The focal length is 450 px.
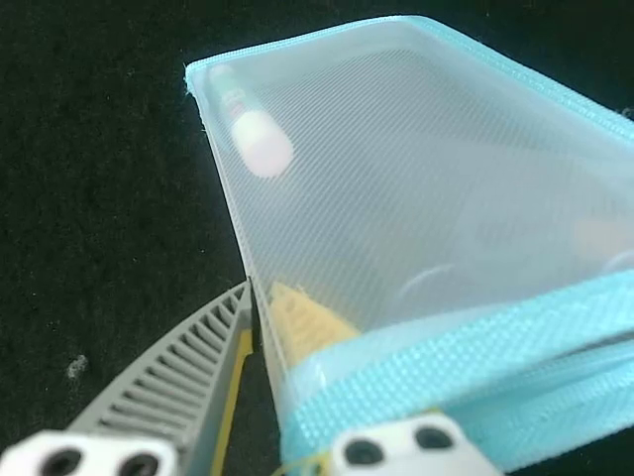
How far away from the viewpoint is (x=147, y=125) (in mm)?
217

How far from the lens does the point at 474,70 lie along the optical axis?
8.95 inches

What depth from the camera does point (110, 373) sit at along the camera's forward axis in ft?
0.662

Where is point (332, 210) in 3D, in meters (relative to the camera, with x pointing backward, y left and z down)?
(-0.200, -0.012, -0.009)

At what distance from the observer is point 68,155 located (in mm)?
213

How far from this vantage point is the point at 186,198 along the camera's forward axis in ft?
0.709

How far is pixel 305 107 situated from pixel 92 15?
4.39 inches

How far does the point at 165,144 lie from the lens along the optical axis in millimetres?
217

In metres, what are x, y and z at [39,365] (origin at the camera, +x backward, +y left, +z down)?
(-0.202, 0.119, 0.060)

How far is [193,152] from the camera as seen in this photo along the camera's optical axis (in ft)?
0.710

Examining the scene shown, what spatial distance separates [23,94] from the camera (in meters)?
0.215

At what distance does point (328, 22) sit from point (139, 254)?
0.147 m

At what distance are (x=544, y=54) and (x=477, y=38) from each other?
0.035 m

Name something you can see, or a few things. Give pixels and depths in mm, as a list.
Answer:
- pouch (416, 198): 202 mm

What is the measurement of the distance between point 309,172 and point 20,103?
141 mm
